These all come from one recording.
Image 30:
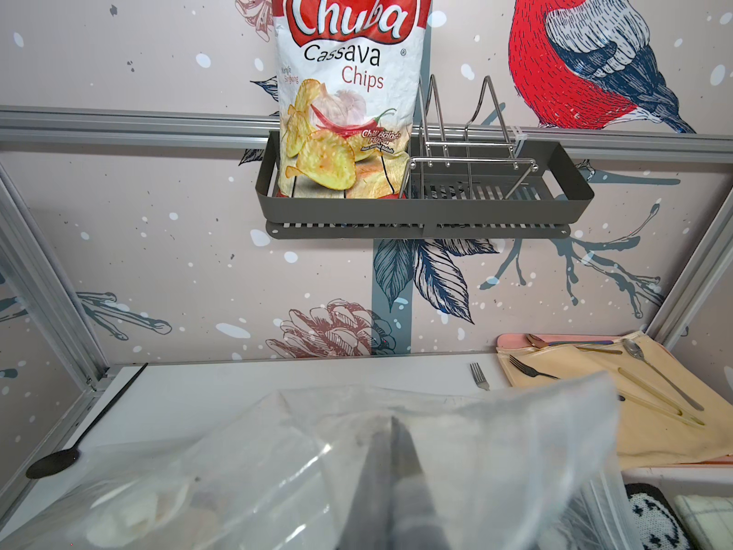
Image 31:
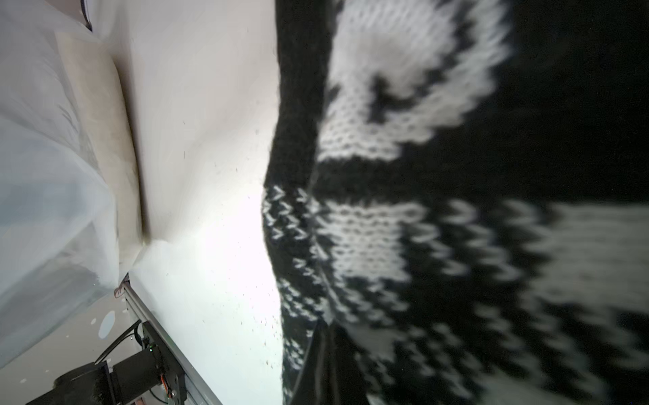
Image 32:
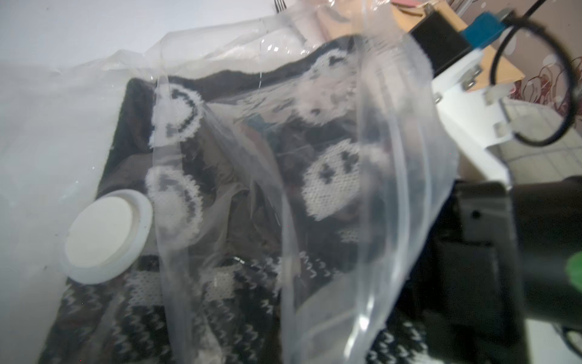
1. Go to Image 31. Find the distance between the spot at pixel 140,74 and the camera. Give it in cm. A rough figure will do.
28 centimetres
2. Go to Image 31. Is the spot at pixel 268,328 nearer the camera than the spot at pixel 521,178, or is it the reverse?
the spot at pixel 521,178
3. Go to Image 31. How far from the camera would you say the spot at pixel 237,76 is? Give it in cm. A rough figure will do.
16 centimetres
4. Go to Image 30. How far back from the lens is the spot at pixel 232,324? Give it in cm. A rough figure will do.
64 centimetres
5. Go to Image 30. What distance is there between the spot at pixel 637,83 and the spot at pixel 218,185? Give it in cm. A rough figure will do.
67 centimetres
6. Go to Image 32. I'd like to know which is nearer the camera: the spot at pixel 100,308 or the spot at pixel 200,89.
the spot at pixel 100,308
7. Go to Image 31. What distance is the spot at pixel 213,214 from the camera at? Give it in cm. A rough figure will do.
21 centimetres
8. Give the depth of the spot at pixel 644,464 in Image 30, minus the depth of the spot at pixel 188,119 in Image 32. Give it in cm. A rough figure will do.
27 centimetres
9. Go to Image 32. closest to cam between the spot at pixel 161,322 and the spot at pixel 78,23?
the spot at pixel 161,322
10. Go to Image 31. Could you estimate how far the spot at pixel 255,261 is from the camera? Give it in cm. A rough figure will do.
18 centimetres
